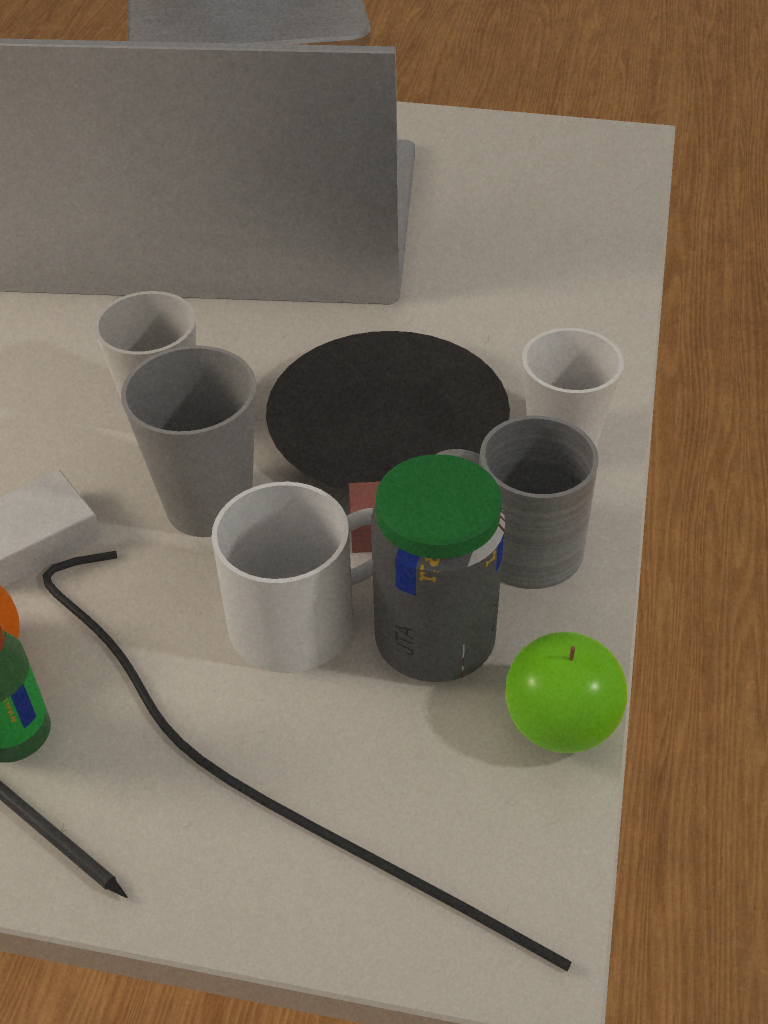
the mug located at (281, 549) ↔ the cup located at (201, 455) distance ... 7.9 cm
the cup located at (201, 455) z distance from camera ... 75.6 cm
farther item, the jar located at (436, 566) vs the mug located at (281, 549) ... The mug
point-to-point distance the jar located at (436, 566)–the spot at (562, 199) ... 55.0 cm
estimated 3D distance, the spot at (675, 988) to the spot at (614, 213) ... 94.2 cm
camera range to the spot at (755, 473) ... 207.6 cm
